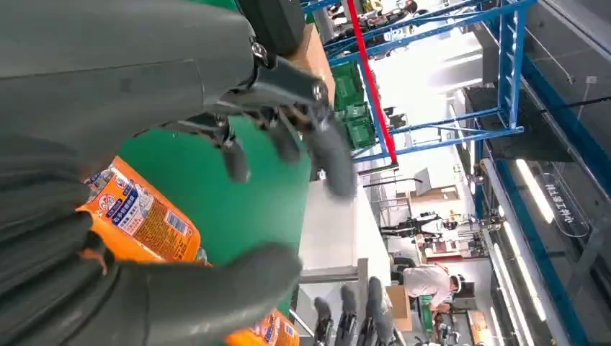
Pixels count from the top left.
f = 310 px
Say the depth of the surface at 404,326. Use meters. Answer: Approx. 1.703m
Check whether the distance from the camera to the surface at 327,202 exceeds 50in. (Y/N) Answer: Y
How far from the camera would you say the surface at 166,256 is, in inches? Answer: Approx. 11.7in
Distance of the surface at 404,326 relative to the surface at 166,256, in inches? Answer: Approx. 68.3in
